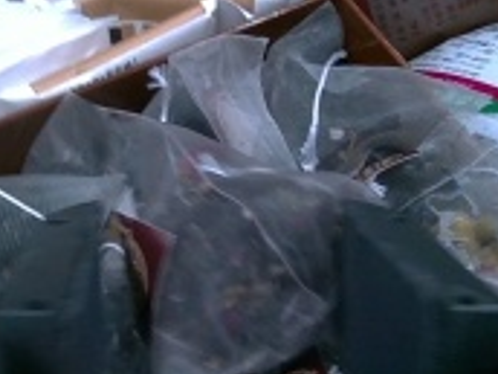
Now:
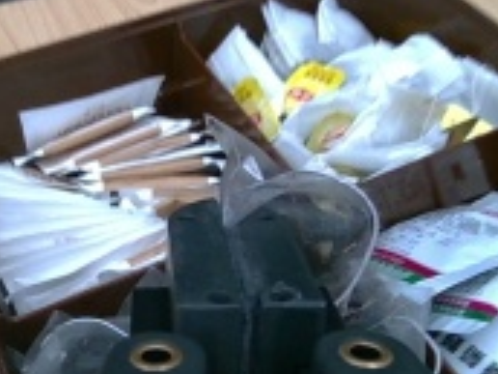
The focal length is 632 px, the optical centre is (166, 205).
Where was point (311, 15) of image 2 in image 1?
out of view
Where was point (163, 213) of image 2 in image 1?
[92, 9]
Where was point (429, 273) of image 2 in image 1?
out of view
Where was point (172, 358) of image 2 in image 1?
on the gripper
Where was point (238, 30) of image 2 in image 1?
out of view
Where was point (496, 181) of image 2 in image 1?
out of view
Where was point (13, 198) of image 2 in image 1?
out of view
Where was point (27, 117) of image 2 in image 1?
out of view
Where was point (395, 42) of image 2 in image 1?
out of view
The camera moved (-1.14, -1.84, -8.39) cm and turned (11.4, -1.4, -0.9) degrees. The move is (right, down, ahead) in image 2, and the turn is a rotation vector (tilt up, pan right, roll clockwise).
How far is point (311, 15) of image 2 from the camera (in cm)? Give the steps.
In image 1: out of view, so can't triangulate
Depth by eye ≈ 32.9 cm
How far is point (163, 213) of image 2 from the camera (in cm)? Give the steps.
In image 1: (92, 9)
Lens distortion: small
Without the rotation = (92, 9) rotated by (-11.4, 1.4, 0.9) degrees = (112, 140)
Parallax in y = 140 − 213 = -73 px
Pixels from centre = 140 − 205 = -65 px
Depth = (focal length × move down − pixels from centre × move ahead) / parallax = (632 × (-1.84) − (-65) × (-8.39)) / (-73) = (-1162.88 − 545.35) / (-73) = -1708.23 / (-73) = 23.4 cm
